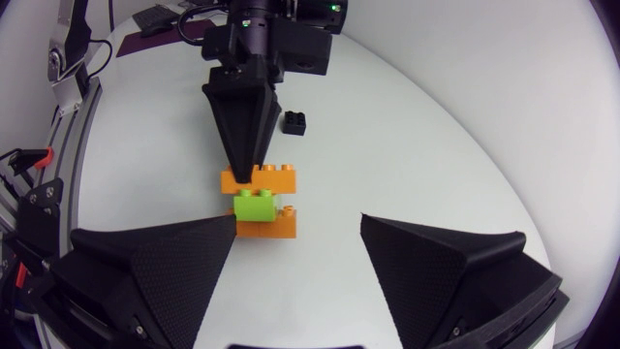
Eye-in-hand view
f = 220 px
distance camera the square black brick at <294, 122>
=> approximately 0.318 metres
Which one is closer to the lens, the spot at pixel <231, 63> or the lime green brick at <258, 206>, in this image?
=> the spot at pixel <231, 63>
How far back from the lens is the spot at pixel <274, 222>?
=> approximately 0.174 metres
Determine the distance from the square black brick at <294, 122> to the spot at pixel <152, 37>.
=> approximately 0.629 metres
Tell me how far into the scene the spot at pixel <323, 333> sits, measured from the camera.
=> approximately 0.162 metres
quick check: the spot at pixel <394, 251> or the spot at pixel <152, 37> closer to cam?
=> the spot at pixel <394, 251>
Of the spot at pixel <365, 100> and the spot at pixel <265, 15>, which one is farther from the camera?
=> the spot at pixel <365, 100>
